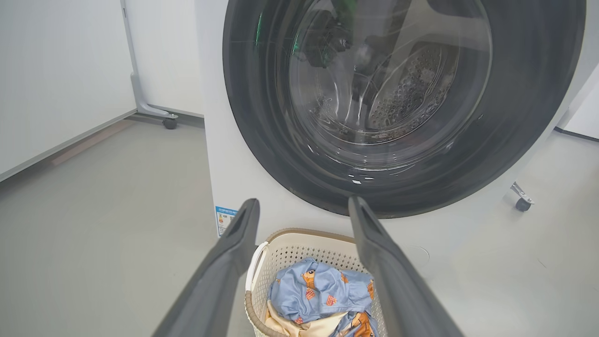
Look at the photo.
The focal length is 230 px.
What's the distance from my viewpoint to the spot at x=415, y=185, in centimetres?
31.6 centimetres from the camera.
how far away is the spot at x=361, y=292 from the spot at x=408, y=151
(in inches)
Around 10.1 inches, point to point.
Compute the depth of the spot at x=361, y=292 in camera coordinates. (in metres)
I'd say 0.398 metres.
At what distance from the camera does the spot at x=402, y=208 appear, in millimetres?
Close to 326 millimetres.
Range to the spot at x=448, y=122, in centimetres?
30.2 centimetres from the camera.
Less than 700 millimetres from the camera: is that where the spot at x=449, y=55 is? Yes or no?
Yes
